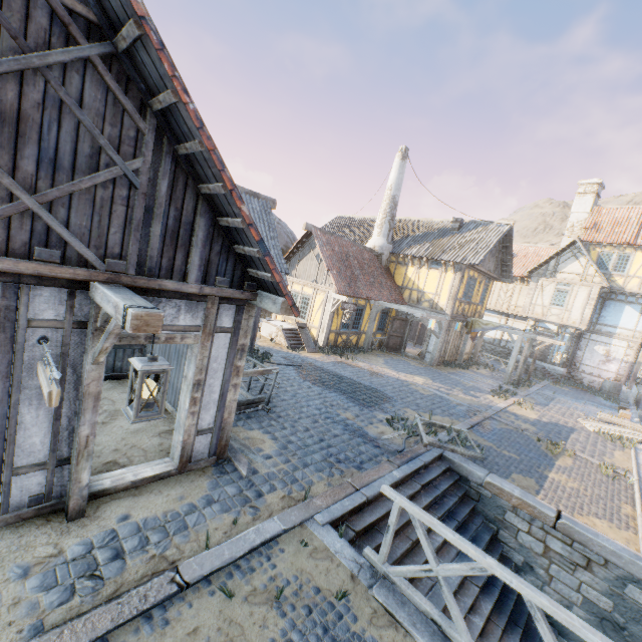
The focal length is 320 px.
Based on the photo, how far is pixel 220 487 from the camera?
5113 mm

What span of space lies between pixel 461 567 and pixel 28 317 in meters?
5.35

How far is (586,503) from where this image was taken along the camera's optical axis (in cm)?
726

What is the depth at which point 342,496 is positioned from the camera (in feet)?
18.0

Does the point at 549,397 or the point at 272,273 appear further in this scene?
the point at 549,397

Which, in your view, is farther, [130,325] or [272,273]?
[272,273]

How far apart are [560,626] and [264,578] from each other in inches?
264

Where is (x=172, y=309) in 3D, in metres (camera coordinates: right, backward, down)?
(-2.07, -4.46, -0.16)

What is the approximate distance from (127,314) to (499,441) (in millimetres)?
10476

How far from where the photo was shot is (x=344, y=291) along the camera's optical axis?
49.9ft

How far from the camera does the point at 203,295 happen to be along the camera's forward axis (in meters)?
4.68

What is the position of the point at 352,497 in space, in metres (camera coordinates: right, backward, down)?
(0.55, -5.56, 3.05)

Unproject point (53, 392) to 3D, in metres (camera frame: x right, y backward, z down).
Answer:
(-2.48, -2.97, 0.66)

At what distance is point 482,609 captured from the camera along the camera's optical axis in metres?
5.67

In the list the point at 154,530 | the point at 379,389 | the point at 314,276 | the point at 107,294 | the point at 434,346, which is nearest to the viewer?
the point at 107,294

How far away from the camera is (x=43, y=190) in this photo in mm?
3055

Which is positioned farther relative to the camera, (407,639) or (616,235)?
(616,235)

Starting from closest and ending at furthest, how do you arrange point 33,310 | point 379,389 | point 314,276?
1. point 33,310
2. point 379,389
3. point 314,276

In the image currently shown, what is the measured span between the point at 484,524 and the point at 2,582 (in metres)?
8.33

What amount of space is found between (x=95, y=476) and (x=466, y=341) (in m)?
19.5

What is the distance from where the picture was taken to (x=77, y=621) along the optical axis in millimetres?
2943

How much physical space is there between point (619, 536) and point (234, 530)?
743cm

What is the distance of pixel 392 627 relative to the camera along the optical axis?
359 cm
